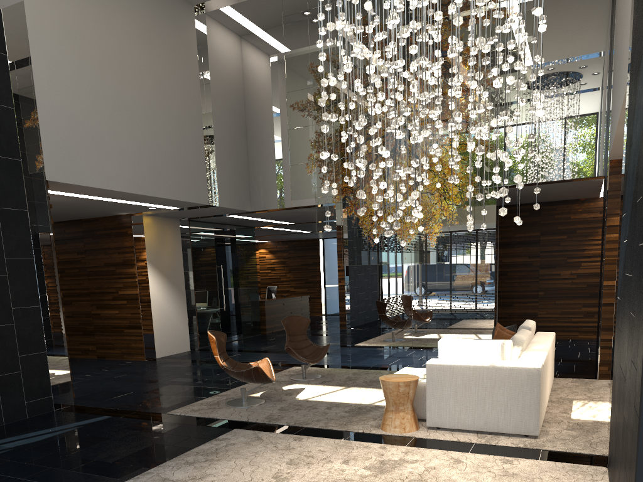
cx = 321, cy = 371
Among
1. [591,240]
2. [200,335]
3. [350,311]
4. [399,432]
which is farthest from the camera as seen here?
[200,335]

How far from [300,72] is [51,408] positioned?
6.40 m

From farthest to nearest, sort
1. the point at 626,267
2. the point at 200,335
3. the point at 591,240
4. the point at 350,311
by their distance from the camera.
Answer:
1. the point at 200,335
2. the point at 591,240
3. the point at 350,311
4. the point at 626,267

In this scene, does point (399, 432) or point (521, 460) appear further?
point (399, 432)

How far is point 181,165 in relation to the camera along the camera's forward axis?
8.73 m

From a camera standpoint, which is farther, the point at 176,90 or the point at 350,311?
the point at 350,311

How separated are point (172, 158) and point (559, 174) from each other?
5970 millimetres

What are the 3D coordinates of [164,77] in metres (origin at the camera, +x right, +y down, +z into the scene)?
(-2.40, -4.50, 8.29)

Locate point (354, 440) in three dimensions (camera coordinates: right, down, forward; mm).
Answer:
(310, 652, 5094)

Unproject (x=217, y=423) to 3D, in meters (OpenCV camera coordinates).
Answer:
(-1.12, 0.57, 5.85)

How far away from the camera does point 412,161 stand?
2940 mm

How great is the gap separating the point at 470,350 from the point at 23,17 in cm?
627

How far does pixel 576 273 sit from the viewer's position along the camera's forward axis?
10961 millimetres

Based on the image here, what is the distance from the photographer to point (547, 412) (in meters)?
5.74

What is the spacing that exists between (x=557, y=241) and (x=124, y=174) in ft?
27.2

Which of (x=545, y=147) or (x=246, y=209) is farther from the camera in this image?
(x=246, y=209)

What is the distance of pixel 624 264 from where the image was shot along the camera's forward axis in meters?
3.38

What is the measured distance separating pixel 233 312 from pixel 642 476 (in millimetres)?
12189

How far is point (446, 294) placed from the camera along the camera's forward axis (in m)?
9.26

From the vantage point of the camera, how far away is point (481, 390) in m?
5.00

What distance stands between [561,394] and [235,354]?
646 centimetres

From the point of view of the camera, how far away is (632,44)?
3529 mm

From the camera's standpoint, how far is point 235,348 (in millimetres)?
12020
